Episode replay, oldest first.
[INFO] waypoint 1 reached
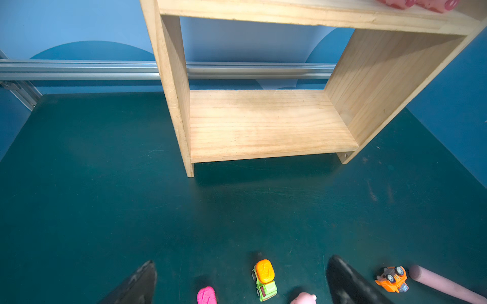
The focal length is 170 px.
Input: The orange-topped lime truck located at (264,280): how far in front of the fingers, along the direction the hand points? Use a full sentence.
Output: Looking down the gripper's axis, the fingertips are behind the orange-topped lime truck located at (264,280) by 99 mm.
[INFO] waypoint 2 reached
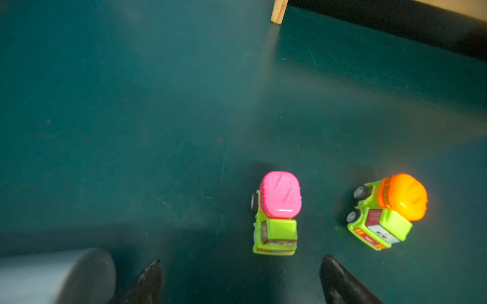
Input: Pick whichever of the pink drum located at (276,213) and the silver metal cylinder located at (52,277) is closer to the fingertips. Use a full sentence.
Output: Of the pink drum located at (276,213) and the silver metal cylinder located at (52,277), the one the claw is nearest to is the pink drum.
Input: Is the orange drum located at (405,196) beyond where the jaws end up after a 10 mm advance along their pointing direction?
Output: yep
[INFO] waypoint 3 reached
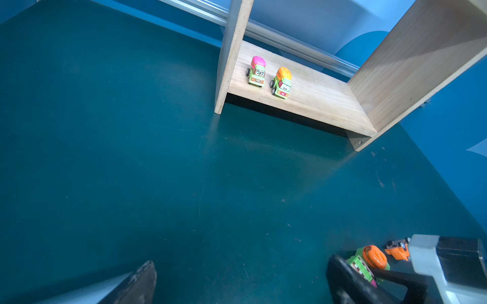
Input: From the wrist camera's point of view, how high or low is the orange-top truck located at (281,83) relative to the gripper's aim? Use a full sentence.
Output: For the arm to point straight at the orange-top truck located at (281,83), its up/down shift in the gripper's own frame is 76 mm up.
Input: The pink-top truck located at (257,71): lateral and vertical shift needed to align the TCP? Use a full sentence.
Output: Aligning the claw with the pink-top truck located at (257,71) in the gripper frame takes 34 mm to the right and 94 mm up.
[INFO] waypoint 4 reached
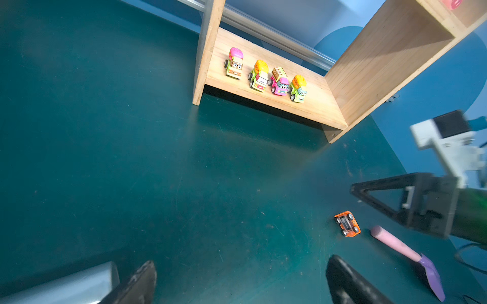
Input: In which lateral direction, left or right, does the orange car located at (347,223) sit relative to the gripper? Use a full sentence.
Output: The lateral correction needed for the orange car located at (347,223) is to the right.
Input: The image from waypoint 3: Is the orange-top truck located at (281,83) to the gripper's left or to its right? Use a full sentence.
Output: With respect to the fingers, the orange-top truck located at (281,83) is located on the right.
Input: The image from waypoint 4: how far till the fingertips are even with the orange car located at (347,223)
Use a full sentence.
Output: The gripper's remaining advance to be level with the orange car located at (347,223) is 188 mm.
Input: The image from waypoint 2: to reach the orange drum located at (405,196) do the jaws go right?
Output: yep
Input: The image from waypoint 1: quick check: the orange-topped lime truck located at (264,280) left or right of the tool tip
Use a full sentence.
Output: Relative to my fingers, the orange-topped lime truck located at (264,280) is on my right.
